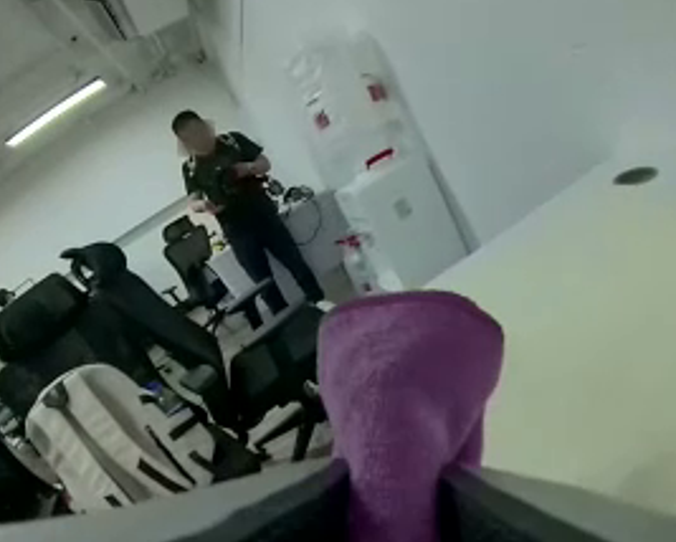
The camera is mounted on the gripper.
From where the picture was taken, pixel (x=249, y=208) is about 97.0 inches away.
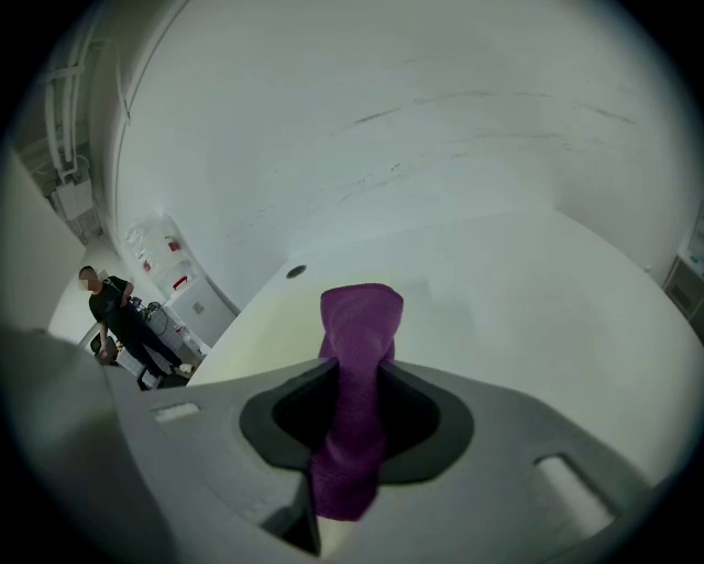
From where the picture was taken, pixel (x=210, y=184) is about 19.1 inches away.
